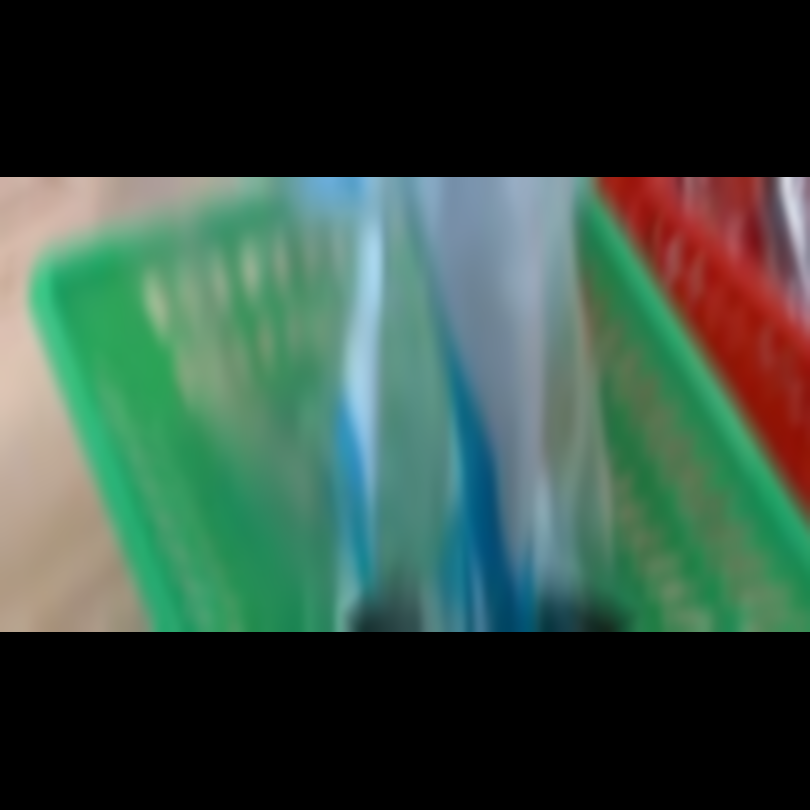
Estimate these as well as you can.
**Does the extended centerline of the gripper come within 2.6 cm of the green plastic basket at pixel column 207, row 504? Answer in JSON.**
{"value": false}

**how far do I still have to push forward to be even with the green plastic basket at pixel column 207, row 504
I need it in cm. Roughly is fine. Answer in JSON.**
{"value_cm": 7}

